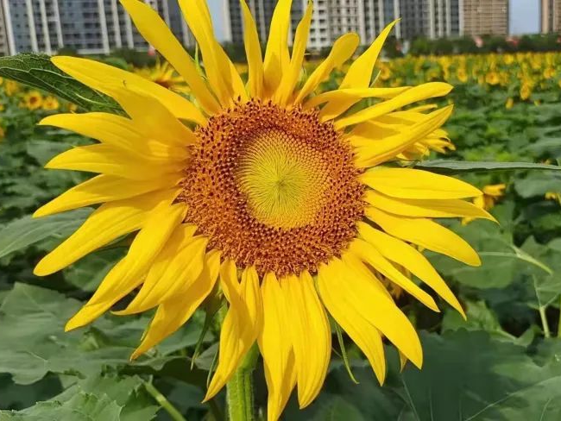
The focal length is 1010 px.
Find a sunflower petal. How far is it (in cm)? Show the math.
Pixel: (103, 229)
Endpoints: (34, 272), (175, 190)
Apparent span = √((175 - 34)² + (272 - 190)²) = 163 px
True span ≈ 9.3 cm
Depth = focal length × true span / apparent span = 1010 × 9.3 / 163 = 57.6 cm
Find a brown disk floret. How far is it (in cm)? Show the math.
Pixel: (234, 200)
Endpoints: (192, 144), (355, 235)
Apparent span = √((355 - 192)² + (235 - 144)²) = 187 px
True span ≈ 11.7 cm
Depth = focal length × true span / apparent span = 1010 × 11.7 / 187 = 63.2 cm
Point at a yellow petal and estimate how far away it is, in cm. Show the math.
Pixel: (129, 79)
Endpoints: (54, 57), (205, 118)
Apparent span = √((205 - 54)² + (118 - 57)²) = 163 px
True span ≈ 9.2 cm
Depth = focal length × true span / apparent span = 1010 × 9.2 / 163 = 57.0 cm
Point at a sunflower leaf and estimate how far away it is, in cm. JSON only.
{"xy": [46, 79], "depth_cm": 57.6}
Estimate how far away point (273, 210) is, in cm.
64.1
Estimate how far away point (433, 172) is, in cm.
63.9
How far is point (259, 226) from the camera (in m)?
0.633
